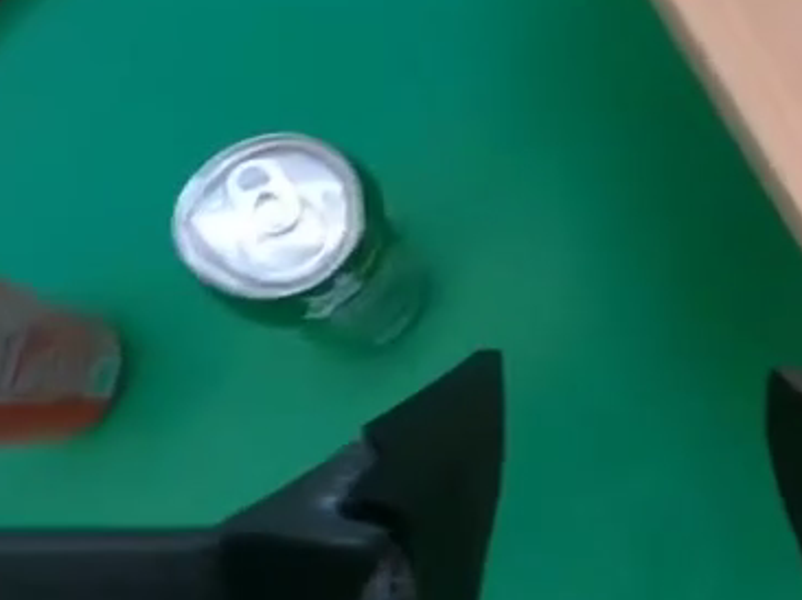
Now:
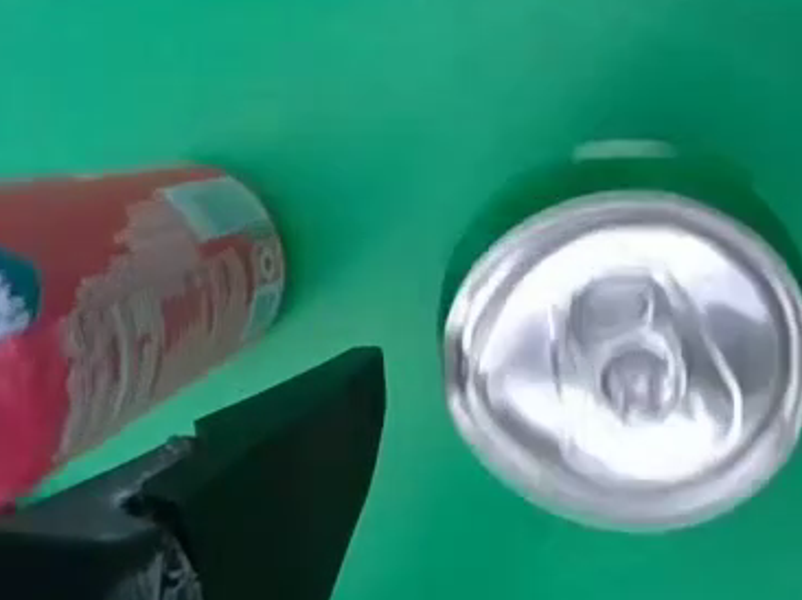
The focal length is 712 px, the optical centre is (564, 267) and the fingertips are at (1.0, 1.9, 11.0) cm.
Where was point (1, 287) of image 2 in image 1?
out of view
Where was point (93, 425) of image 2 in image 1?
out of view
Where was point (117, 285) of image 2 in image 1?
out of view
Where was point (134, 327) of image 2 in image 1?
[5, 329]
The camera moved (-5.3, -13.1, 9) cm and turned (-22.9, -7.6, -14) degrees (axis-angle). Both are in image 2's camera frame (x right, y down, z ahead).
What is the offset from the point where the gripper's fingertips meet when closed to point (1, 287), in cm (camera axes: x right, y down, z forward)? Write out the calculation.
Same point in image 1: out of view, so can't triangulate
Depth ~ 12.2 cm
Right of the camera ~ -9.8 cm
Down from the camera ~ 0.4 cm
Offset = (right, down, depth) - fingertips = (-9.8, 0.4, 12.2) - (1.0, 1.9, 11.0) = (-10.8, -1.5, 1.2) cm
Between the fingers? no
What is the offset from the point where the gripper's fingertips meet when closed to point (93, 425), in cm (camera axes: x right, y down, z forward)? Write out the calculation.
Same point in image 1: out of view, so can't triangulate
Depth ~ 14.2 cm
Right of the camera = (x - centre x) * depth / focal length = (93 - 564) * 14.2 / 712 = -9.4 cm
Down from the camera = (y - centre y) * depth / focal length = (425 - 267) * 14.2 / 712 = 3.2 cm
Offset = (right, down, depth) - fingertips = (-9.4, 3.2, 14.2) - (1.0, 1.9, 11.0) = (-10.4, 1.3, 3.2) cm
Between the fingers? no
